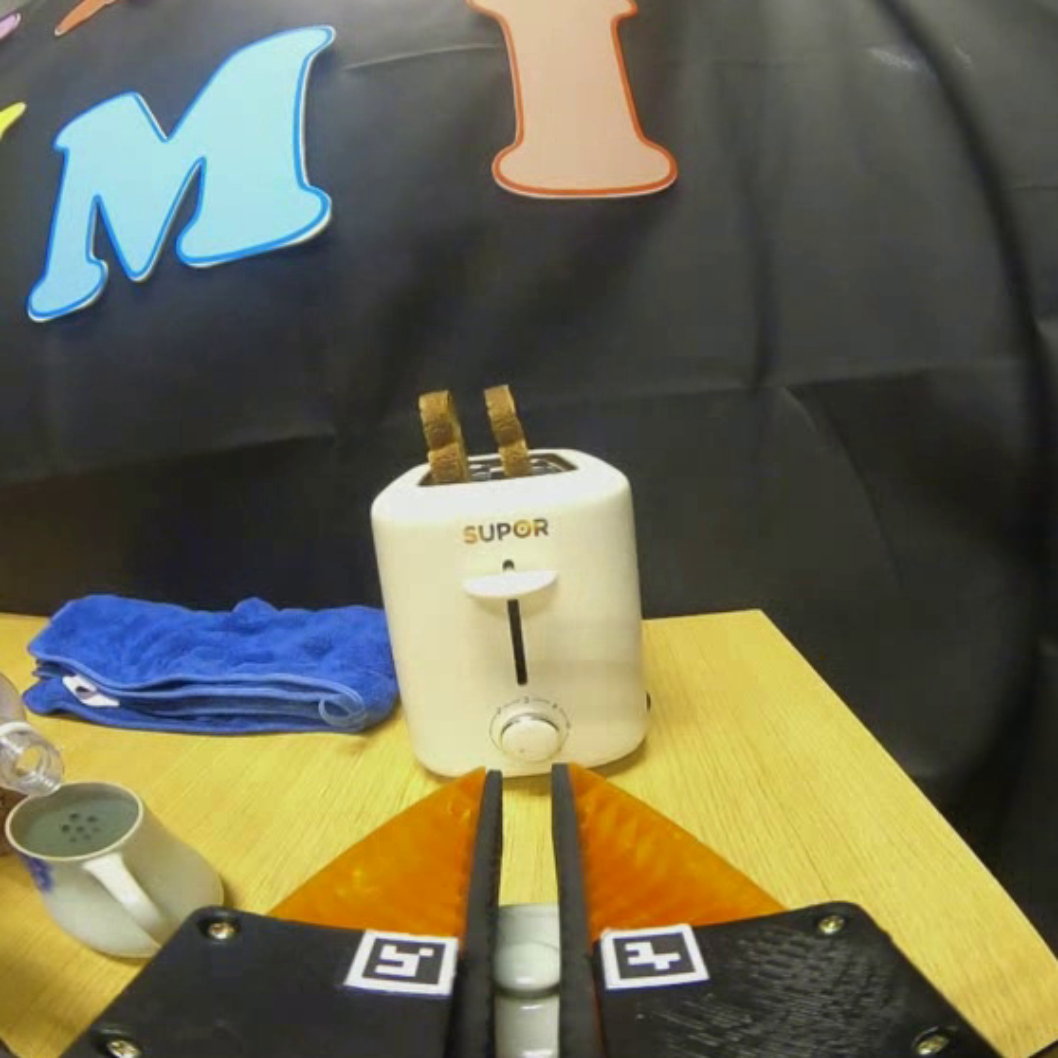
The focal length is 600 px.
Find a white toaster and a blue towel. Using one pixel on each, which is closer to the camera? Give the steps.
White toaster: at (510, 575), depth ≈ 25.0 cm
Blue towel: at (148, 666), depth ≈ 36.8 cm
Depths: 25.0 < 36.8
Closer to the camera: white toaster
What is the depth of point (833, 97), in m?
0.39
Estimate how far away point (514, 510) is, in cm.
24.8
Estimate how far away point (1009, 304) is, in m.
0.39
